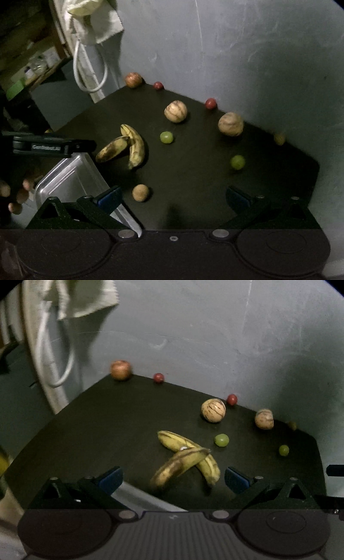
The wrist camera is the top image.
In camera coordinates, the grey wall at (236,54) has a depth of 26.4cm.
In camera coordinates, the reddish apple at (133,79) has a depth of 53.3cm.
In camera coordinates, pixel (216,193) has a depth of 25.3cm.
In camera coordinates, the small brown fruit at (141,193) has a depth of 25.1cm.
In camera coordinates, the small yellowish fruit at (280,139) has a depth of 27.6cm.
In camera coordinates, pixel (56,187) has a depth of 31.3cm.
